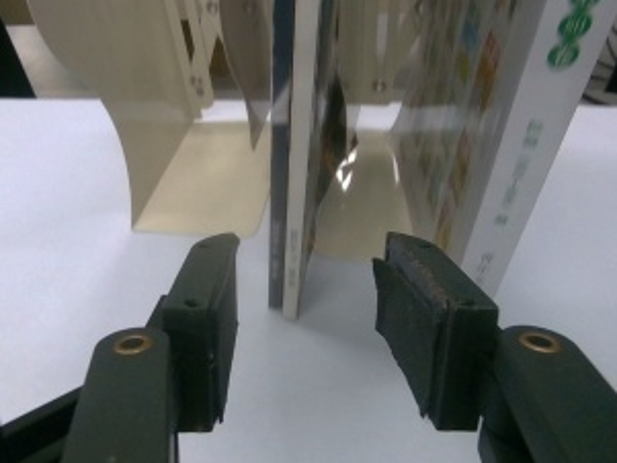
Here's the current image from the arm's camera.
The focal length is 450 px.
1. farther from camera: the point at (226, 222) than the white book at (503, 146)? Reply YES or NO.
YES
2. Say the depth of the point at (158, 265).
26.8 centimeters
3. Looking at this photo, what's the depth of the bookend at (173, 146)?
34.3 centimeters
